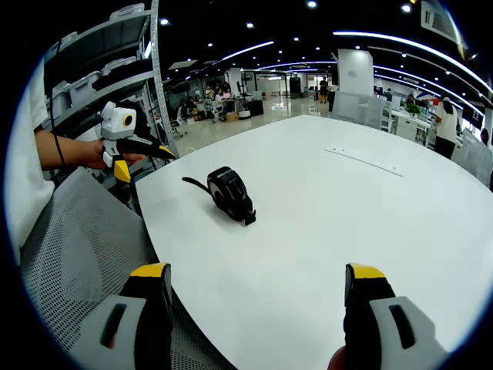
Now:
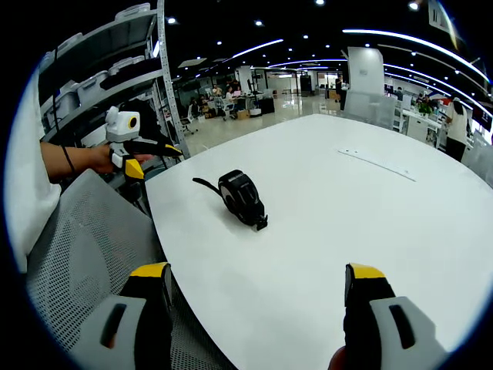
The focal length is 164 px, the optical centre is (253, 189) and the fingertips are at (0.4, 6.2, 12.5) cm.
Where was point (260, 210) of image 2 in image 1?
[248, 206]
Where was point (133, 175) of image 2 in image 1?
[121, 178]
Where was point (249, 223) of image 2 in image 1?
[238, 219]
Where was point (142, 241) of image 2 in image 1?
[134, 241]
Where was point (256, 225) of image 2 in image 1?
[244, 220]
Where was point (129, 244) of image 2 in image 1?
[121, 243]
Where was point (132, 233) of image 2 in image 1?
[124, 233]
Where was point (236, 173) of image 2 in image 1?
[225, 170]
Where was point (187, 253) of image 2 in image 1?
[180, 252]
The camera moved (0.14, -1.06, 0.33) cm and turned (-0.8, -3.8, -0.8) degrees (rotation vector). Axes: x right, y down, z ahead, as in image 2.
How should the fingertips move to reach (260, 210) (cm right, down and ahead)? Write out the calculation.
In image 1: (248, 206)
Lens distortion: small
With the camera's turn undone = (248, 206) rotated by (0.8, 3.8, 0.8) degrees = (259, 204)
Shift in y = 204 - 210 = -6 px, too small to triangulate
Depth: about 28.8 cm
Right of the camera = (x - centre x) * depth / focal length = (260 - 253) * 28.8 / 164 = 1.2 cm
Down from the camera = (y - centre y) * depth / focal length = (210 - 189) * 28.8 / 164 = 3.7 cm
Offset = (right, down, depth) - fingertips = (1.2, 3.7, 28.8) - (0.4, 6.2, 12.5) = (0.8, -2.5, 16.3) cm
Between the fingers? no
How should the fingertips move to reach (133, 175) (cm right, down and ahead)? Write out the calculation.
In image 1: (121, 178)
Lens distortion: too large to triangulate
Depth: about 22.5 cm
Right of the camera: about -20.5 cm
Down from the camera: about -2.4 cm
Offset = (right, down, depth) - fingertips = (-20.5, -2.4, 22.5) - (0.4, 6.2, 12.5) = (-20.9, -8.6, 10.0) cm
Between the fingers? no
